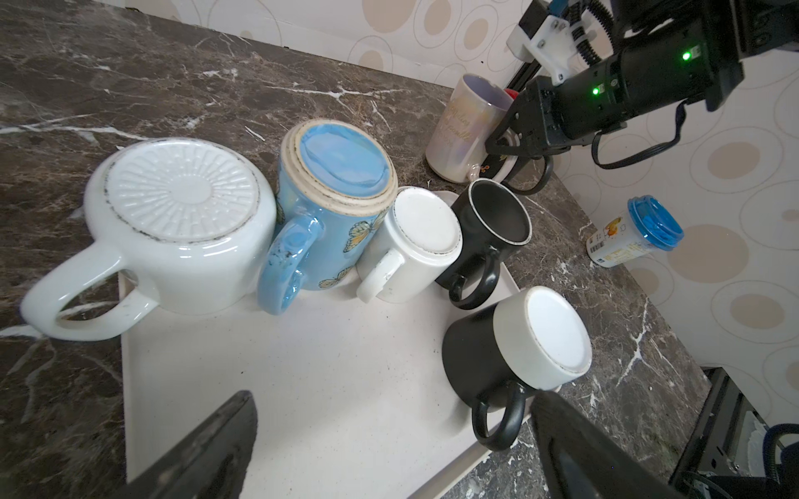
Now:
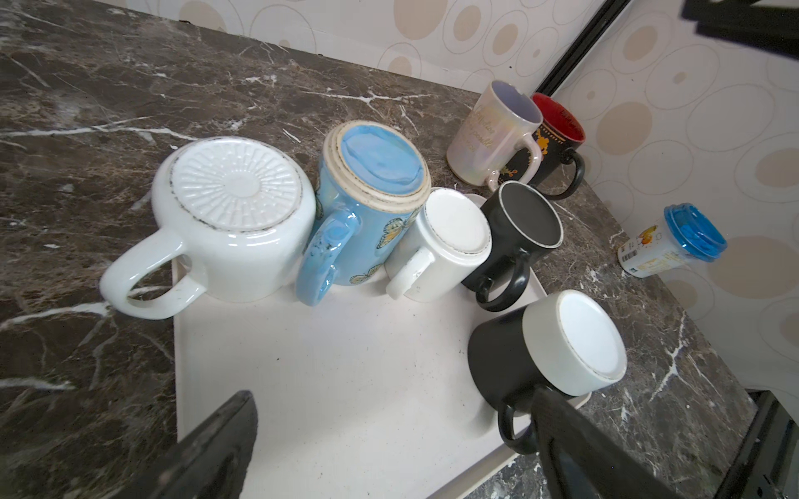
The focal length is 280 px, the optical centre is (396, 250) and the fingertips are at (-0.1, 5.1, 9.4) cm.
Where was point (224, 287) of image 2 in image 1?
[178, 300]
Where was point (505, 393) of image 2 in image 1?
[479, 390]
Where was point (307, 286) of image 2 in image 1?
[269, 295]
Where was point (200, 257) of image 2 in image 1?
[145, 271]
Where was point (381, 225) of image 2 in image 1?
[345, 229]
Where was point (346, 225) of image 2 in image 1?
[308, 230]
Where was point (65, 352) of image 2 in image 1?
out of view
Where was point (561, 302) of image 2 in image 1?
[529, 299]
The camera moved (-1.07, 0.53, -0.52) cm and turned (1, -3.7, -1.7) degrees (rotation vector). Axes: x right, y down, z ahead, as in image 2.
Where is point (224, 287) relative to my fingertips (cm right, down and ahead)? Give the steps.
Same point in image 1: (178, 300)
Lens distortion: small
Corrected for the turn = (178, 300) rotated by (-1, 3.7, 1.7) degrees = (204, 297)
Parallax in x = 204 − 224 = -20 px
Pixels from centre = 204 − 396 = -192 px
Depth = (focal length × move right − pixels from centre × move ahead) / parallax = (280 × (-1.07) − (-192) × (-0.52)) / (-20) = (-299.6 − 99.84) / (-20) = -399.44 / (-20) = 20.0 cm
Right of the camera = (x − centre x) × depth / focal length = (224 − 396) × 20.0 / 280 = -12.3 cm
Down from the camera = (y − centre y) × depth / focal length = (287 − 250) × 20.0 / 280 = 2.6 cm
Offset = (right, down, depth) − fingertips = (-12.3, 2.6, 20.0) − (-0.1, 5.1, 9.4) = (-12.2, -2.5, 10.6) cm
Between the fingers? no
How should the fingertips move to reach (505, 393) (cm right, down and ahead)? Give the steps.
Same point in image 1: (479, 390)
Lens distortion: small, but non-square pixels can throw off triangulation
Estimated depth ≈ 24.6 cm
Right of the camera ≈ 9.6 cm
Down from the camera ≈ 11.8 cm
Offset = (right, down, depth) − fingertips = (9.6, 11.8, 24.6) − (-0.1, 5.1, 9.4) = (9.7, 6.7, 15.2) cm
Between the fingers? no
